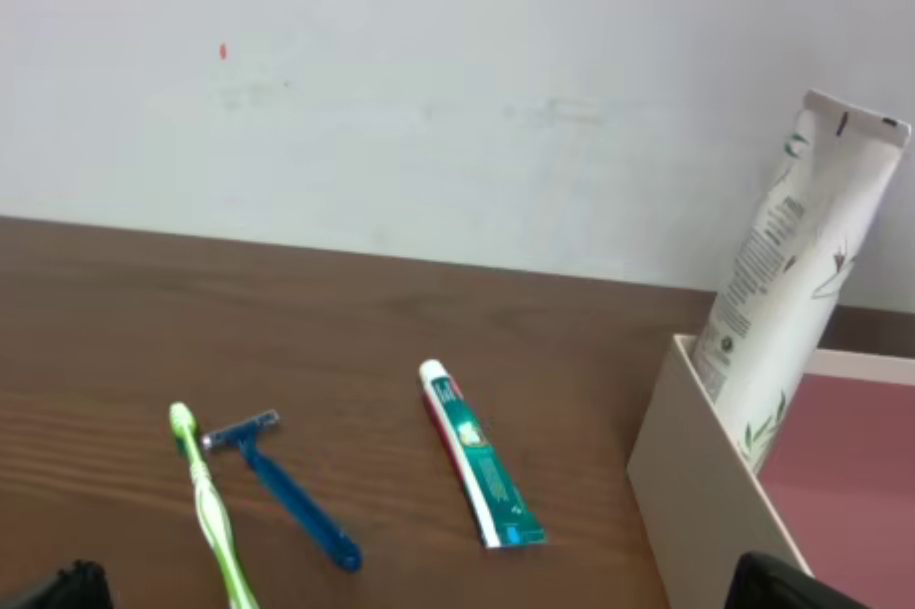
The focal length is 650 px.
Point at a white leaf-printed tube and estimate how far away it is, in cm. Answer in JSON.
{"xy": [846, 142], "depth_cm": 24.1}
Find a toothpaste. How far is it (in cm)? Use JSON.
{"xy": [504, 518], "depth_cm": 32.4}
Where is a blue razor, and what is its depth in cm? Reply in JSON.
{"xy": [236, 438], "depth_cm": 36.7}
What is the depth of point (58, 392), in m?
0.399
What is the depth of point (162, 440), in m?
0.369
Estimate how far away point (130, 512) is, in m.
0.321
